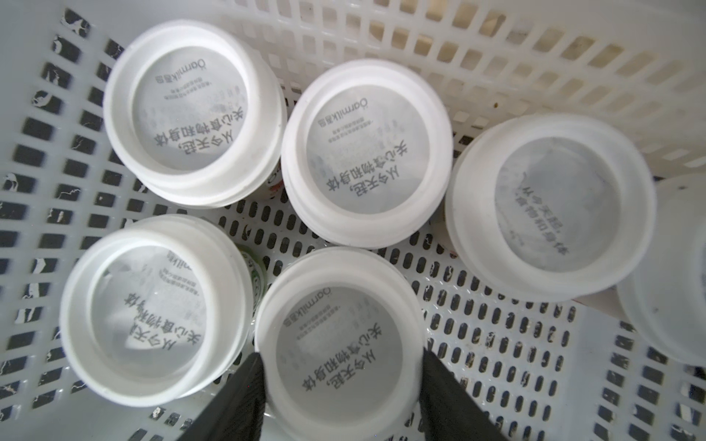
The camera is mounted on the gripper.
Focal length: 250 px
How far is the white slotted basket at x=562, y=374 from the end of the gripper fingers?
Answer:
That's about 167 mm.
